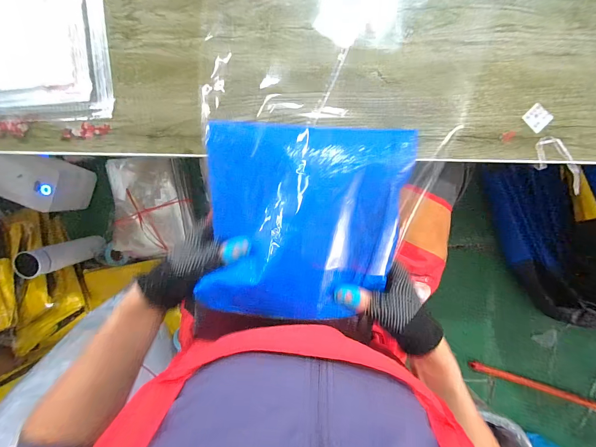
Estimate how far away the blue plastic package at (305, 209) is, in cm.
28.5
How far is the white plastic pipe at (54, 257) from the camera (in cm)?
72.5
